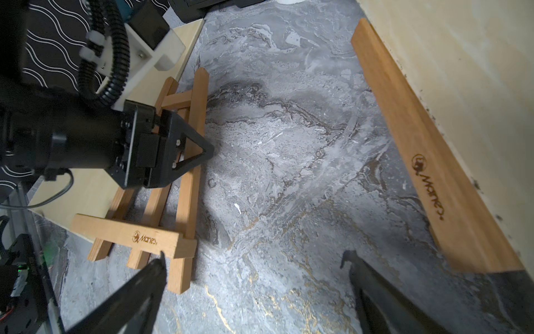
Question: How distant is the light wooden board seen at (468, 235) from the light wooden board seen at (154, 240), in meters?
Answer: The distance is about 0.230 meters.

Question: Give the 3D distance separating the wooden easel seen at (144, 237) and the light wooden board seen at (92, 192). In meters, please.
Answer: Straight line: 0.225 meters.

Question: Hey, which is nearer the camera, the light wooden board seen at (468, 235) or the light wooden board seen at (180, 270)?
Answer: It looks like the light wooden board seen at (468, 235) is nearer.

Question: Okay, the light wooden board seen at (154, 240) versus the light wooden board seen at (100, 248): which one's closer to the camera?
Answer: It looks like the light wooden board seen at (154, 240) is nearer.

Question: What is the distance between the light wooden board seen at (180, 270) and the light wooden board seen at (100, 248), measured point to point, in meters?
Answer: 0.145 meters

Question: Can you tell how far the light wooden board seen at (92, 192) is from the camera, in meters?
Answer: I'd say 0.327 meters.

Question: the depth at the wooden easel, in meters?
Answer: Maybe 0.189 meters.

